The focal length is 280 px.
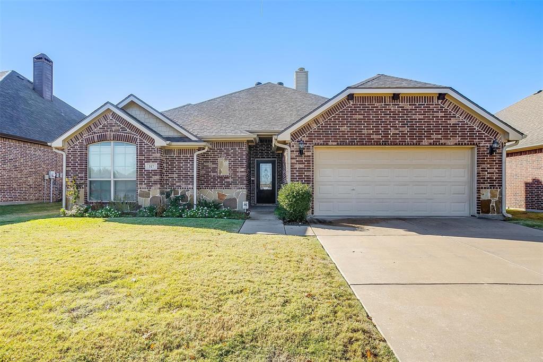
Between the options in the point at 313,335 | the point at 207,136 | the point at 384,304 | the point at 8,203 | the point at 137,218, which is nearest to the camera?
the point at 313,335

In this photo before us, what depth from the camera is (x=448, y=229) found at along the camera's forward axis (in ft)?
24.7

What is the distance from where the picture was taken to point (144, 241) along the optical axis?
564 centimetres

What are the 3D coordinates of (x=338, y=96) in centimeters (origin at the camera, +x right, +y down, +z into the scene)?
(219, -277, 922)

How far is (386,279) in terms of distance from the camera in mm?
3877

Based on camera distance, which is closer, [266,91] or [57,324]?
[57,324]

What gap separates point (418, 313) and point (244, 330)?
1.84 m

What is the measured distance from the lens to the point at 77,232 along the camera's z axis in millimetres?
6578

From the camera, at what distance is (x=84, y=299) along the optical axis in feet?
10.3

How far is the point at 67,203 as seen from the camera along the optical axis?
10.4 metres

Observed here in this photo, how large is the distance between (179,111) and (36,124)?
8847 mm

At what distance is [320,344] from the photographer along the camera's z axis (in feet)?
7.94

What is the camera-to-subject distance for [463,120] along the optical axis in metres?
9.34

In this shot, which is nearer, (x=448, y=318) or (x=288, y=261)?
(x=448, y=318)

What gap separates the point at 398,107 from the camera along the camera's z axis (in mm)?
9383

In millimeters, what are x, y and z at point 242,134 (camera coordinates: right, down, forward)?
(-1121, -1787, 10734)

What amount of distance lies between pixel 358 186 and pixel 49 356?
8823 mm

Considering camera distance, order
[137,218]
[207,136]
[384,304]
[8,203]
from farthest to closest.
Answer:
[8,203] → [207,136] → [137,218] → [384,304]

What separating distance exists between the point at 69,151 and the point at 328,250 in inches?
396

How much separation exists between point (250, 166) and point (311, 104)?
443 cm

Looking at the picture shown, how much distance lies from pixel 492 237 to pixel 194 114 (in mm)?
11557

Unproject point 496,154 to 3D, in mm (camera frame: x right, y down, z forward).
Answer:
(7450, -886, 9328)

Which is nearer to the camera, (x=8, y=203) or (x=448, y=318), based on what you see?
(x=448, y=318)
